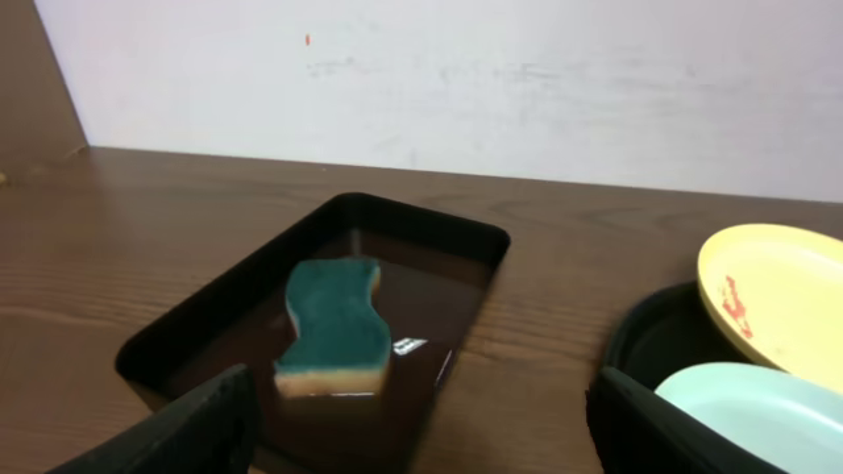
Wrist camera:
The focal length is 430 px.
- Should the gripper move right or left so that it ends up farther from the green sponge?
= right
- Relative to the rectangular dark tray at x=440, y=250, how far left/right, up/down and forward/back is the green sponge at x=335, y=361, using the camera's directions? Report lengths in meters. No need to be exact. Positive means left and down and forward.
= [0.07, 0.07, -0.16]
